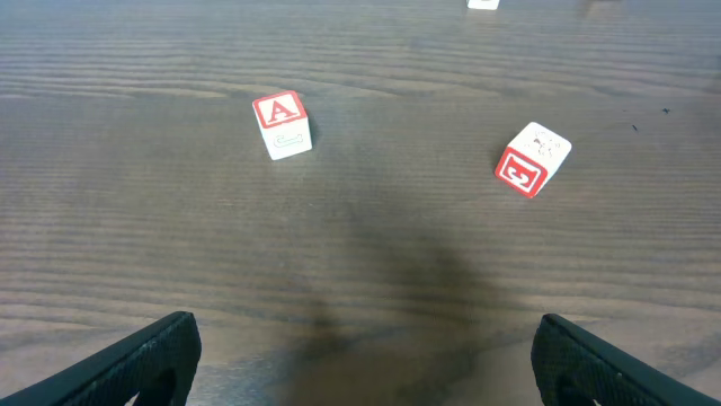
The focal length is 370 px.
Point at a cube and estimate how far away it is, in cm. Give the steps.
Position in the image: (536, 151)
Opposite edges: (512, 187), (550, 131)
Span in pixels = sqrt((550 - 512)^2 + (187 - 131)^2) = 68 px
Real span ≈ 4.1 cm
Depth = focal length * real span / span in pixels = 370 * 4.1 / 68 = 22.3 cm
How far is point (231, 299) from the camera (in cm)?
19.9
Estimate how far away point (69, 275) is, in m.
0.205
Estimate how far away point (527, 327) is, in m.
0.193
